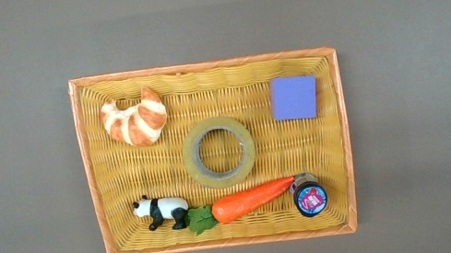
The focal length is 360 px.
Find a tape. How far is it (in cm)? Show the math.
Position in the image: (216, 179)
Edges: (183, 152), (255, 152)
Size in the image = 255 - 183 = 72 px
True size ~ 11.0 cm
Depth = focal length * true size / size in the image = 360 * 11.0 / 72 = 55.0 cm
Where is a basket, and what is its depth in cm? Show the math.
Position in the image: (224, 87)
Edges: (86, 171), (348, 138)
Size in the image = sqrt((348 - 86)**2 + (171 - 138)**2) = 264 px
True size ~ 39.6 cm
Depth = focal length * true size / size in the image = 360 * 39.6 / 264 = 54.0 cm
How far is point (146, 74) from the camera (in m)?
0.520
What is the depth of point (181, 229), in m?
0.588
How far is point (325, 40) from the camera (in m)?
0.574
